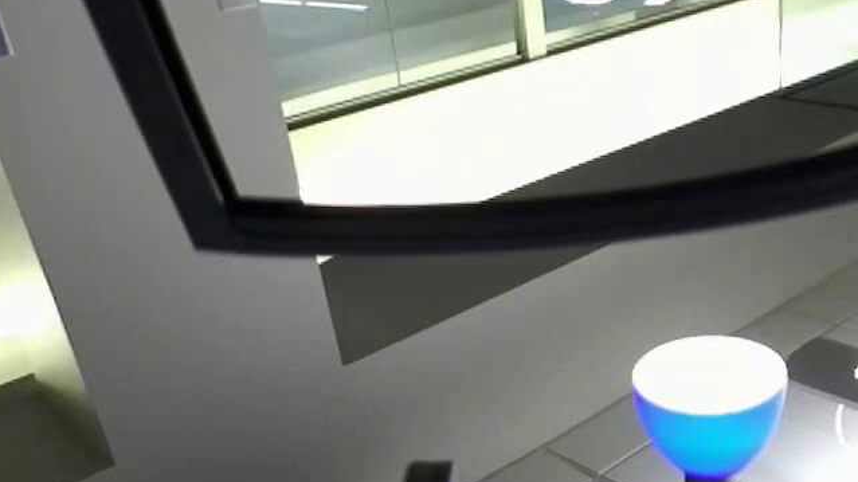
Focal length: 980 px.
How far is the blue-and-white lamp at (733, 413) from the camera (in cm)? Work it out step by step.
True size ≈ 18.4 cm
Opposite edges: (660, 450), (785, 389)
Apparent size = √((785 − 660)² + (450 − 389)²) = 139 px
Distance = focal length × true size ÷ apparent size = 980 × 18.4 ÷ 139 = 129.7 cm
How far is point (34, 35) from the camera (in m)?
1.72
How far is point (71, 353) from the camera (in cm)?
192.6
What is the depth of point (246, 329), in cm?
216.6
